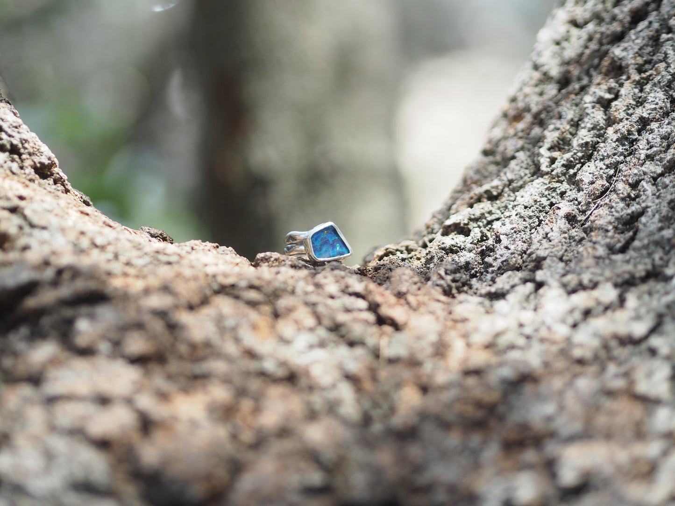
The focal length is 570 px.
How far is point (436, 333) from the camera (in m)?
0.117
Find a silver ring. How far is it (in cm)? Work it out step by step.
Position in the image: (318, 243)
Opposite edges: (286, 242), (351, 247)
Size in pixels = √((351 - 286)² + (247 - 242)²) = 65 px
Actual size ≈ 1.9 cm
Distance from the camera = focal length · actual size / size in pixels = 570 · 1.9 / 65 = 16.7 cm
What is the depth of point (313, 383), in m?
0.107
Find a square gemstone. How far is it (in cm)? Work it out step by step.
Position in the image: (328, 243)
Opposite edges: (312, 235), (349, 254)
Size in pixels = √((349 - 312)² + (254 - 235)²) = 42 px
Actual size ≈ 1.2 cm
Distance from the camera = focal length · actual size / size in pixels = 570 · 1.2 / 42 = 16.3 cm
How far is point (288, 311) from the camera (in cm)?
11.8
